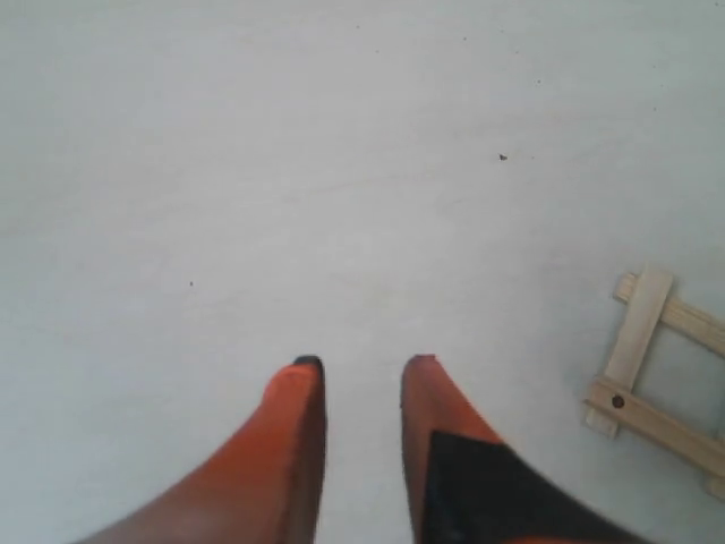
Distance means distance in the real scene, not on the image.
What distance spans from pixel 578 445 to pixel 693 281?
0.142 m

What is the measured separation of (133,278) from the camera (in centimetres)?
33.8

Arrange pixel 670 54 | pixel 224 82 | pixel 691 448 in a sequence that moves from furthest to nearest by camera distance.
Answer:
pixel 670 54, pixel 224 82, pixel 691 448

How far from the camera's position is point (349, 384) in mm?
100

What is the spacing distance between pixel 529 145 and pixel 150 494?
0.327m

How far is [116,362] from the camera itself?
0.320 meters

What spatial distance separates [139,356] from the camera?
0.322 metres

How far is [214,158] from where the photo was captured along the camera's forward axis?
37.2 cm

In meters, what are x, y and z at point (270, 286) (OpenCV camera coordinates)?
(-0.056, 0.024, 0.345)

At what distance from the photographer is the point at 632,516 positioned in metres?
0.320

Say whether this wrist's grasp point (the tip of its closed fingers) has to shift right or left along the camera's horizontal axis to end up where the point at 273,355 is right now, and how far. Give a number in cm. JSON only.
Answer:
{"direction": "left", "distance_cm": 5.3}

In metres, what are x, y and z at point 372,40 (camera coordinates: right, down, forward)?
(0.009, -0.156, 0.422)

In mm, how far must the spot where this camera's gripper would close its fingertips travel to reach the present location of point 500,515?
57

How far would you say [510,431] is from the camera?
12.98 inches

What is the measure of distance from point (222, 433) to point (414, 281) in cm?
14.5

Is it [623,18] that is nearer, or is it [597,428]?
[597,428]

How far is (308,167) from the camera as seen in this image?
377 millimetres

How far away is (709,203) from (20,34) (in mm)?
498

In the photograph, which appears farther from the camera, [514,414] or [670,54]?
[670,54]

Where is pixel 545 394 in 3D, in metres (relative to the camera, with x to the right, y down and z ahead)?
(0.112, 0.090, 0.340)

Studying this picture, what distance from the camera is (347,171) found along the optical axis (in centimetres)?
38.0

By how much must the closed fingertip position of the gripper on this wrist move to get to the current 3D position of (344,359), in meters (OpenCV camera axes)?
(-0.011, 0.036, 0.214)

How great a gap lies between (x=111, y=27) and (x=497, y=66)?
0.928 feet

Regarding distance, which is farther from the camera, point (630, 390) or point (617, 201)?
point (617, 201)

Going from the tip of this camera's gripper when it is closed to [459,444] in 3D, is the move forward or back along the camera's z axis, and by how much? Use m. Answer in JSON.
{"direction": "back", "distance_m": 0.038}

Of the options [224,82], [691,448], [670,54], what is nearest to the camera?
[691,448]

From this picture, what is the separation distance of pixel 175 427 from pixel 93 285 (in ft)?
0.322
